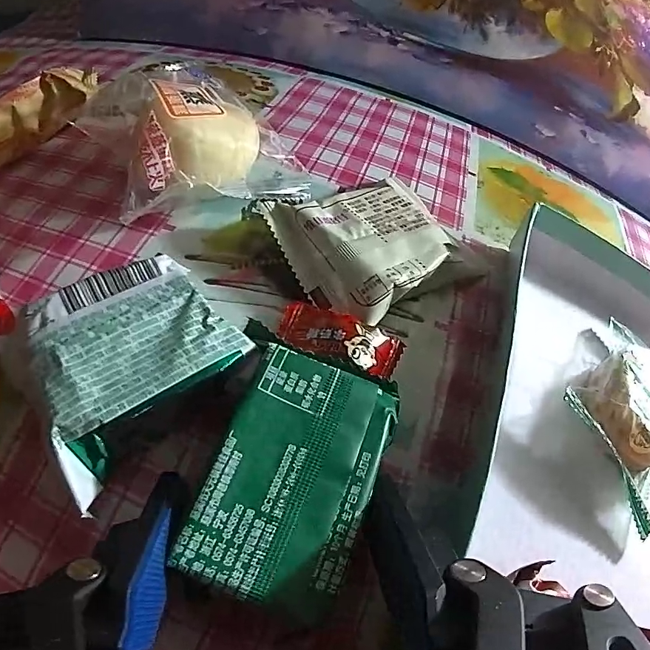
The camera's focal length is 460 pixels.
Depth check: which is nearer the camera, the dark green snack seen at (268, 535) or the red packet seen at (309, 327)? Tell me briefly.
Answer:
The dark green snack is closer.
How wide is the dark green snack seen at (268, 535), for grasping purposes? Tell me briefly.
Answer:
Something like 1.5 inches.
